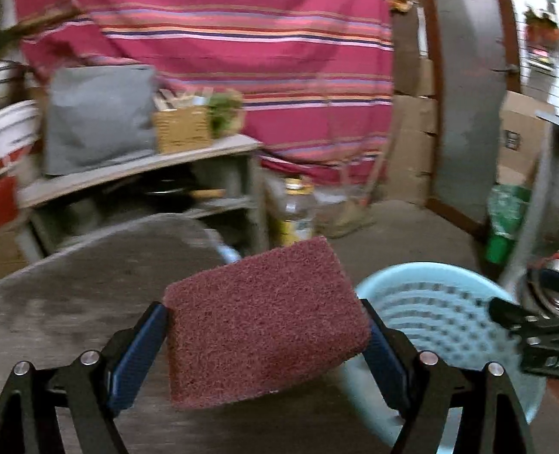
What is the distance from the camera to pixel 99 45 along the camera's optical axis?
67.9 cm

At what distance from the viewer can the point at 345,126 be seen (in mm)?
1315

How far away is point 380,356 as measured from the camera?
3.21 inches

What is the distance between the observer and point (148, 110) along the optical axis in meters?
0.667

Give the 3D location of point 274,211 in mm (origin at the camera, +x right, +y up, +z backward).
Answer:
(-21, 67, -1166)

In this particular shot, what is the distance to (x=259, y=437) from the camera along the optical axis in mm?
148

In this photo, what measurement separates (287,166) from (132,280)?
1071 millimetres

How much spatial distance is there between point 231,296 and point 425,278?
287mm

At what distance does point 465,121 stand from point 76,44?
187.3 cm

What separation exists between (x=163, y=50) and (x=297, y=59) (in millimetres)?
602

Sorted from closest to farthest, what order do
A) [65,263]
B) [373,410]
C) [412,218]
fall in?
[373,410], [65,263], [412,218]

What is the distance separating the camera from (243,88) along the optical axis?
3.377ft

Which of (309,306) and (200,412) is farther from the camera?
(200,412)

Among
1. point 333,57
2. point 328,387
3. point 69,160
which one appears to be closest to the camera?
point 328,387

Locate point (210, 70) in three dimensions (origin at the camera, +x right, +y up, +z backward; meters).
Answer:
(-0.271, 0.645, -0.929)

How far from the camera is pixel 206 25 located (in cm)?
82.9

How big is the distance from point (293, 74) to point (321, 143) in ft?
1.233

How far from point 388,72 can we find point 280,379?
5.380 ft

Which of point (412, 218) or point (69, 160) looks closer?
point (69, 160)

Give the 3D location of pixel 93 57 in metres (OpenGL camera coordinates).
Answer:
(-0.694, 0.668, -0.674)

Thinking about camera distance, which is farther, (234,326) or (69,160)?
(69,160)

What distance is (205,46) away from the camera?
34.27 inches

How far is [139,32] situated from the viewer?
0.731 m
